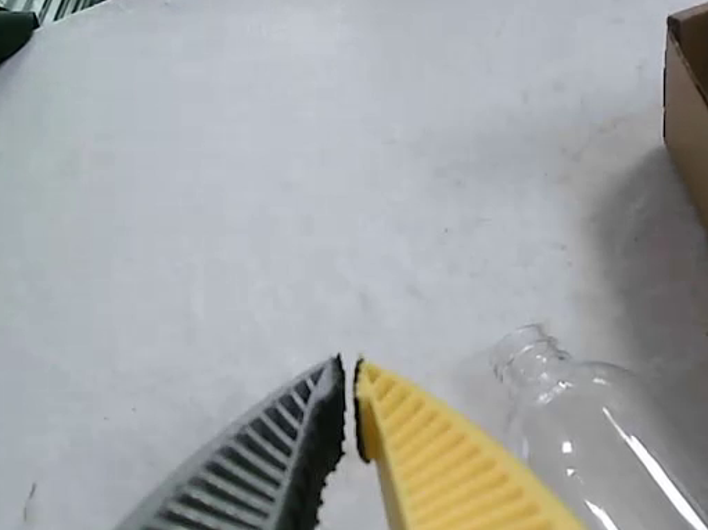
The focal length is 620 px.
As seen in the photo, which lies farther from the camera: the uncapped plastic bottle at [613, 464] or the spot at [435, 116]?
spot at [435, 116]

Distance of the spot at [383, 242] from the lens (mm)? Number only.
243

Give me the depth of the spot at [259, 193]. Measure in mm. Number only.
289

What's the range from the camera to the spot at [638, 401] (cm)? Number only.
17.3

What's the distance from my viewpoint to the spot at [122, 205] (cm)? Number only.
32.3

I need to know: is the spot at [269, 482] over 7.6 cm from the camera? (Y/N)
Y

